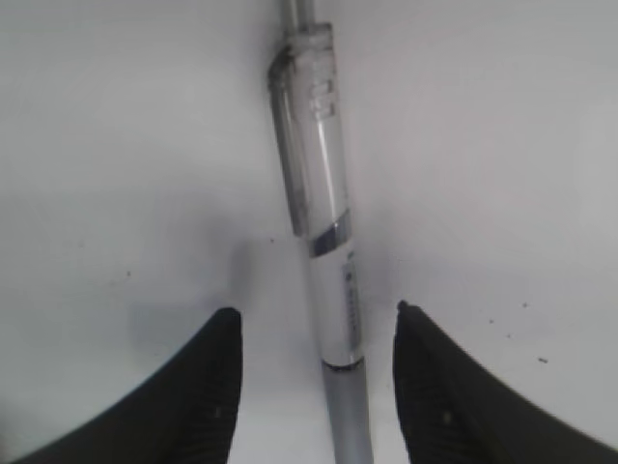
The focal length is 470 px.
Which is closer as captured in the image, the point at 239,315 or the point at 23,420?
the point at 239,315

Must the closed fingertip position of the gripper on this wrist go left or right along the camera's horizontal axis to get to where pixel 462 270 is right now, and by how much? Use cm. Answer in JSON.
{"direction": "right", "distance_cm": 3.8}

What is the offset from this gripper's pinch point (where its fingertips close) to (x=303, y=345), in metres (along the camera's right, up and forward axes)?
(-0.004, -0.004, 0.011)

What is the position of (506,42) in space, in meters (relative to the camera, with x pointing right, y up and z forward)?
(0.045, 0.040, 0.109)

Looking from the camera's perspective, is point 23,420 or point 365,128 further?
point 23,420

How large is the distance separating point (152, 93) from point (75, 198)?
33 millimetres

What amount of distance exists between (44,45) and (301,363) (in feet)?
0.332

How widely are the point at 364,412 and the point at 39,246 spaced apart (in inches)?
3.78

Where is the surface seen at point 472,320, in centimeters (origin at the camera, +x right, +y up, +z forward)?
(4.5, -2.9, 13.1)

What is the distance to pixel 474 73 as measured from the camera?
111 millimetres

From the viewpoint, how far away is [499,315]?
0.131 m

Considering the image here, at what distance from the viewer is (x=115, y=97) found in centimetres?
11.0

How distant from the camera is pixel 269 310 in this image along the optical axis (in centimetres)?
12.8

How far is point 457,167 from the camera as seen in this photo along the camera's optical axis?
0.118 meters

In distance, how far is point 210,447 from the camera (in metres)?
0.090

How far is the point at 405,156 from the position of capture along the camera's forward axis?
0.382ft

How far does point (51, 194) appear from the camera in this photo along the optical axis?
0.117m

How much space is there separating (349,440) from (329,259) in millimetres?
54

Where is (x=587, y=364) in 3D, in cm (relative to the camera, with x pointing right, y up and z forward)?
(7.9, -4.2, 13.7)

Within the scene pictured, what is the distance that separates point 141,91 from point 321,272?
0.060 meters

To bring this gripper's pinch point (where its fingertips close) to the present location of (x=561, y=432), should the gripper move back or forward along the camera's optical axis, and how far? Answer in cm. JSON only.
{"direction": "back", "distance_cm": 5.2}

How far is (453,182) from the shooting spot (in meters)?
0.119

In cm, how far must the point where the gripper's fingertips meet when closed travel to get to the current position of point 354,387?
1.8

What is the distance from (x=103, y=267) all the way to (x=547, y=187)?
0.115 meters
